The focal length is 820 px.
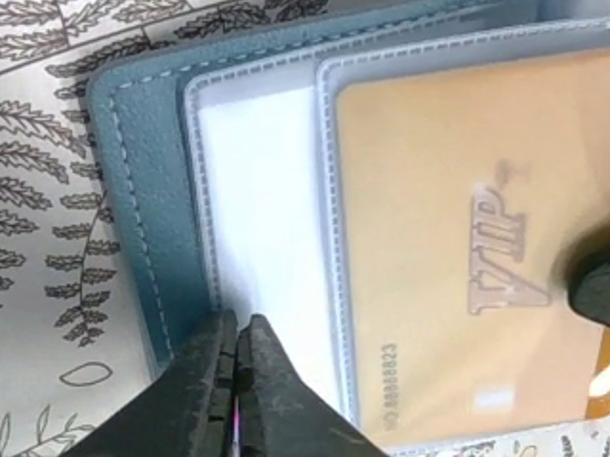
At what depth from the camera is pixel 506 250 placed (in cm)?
15.0

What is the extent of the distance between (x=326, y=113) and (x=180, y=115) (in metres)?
0.024

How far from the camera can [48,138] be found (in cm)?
12.0

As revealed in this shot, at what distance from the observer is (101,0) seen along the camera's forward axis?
0.117 m

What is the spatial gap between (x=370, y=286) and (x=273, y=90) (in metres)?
0.042

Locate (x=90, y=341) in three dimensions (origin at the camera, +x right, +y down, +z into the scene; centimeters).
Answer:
(-3.7, 1.9, 13.7)

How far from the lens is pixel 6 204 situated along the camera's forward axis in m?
0.119

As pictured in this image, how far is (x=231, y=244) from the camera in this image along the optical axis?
139 mm

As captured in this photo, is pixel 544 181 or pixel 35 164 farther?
pixel 544 181

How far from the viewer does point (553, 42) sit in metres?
0.133

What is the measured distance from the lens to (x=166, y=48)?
0.408 feet

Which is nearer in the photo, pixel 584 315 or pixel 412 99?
pixel 412 99

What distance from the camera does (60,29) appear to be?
0.115m

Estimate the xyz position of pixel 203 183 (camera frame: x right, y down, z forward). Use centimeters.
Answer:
(-1.7, -0.7, 13.2)

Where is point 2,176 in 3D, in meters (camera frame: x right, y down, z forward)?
(-0.045, -0.008, 0.117)

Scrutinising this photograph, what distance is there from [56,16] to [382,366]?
89mm

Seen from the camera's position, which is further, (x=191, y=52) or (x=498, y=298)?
(x=498, y=298)

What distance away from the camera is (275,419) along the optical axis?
0.304ft

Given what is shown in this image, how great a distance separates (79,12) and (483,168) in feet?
0.230

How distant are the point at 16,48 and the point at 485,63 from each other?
0.072 meters
